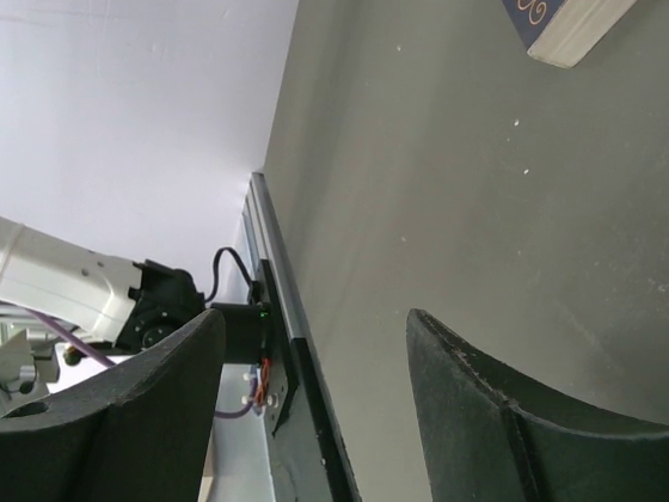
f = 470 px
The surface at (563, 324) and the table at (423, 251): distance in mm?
94 mm or so.
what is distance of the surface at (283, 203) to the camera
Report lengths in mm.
524 mm, roughly.
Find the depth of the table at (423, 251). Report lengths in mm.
Somewhere near 238 mm.
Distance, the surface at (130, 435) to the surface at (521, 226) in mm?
The distance is about 149 mm.
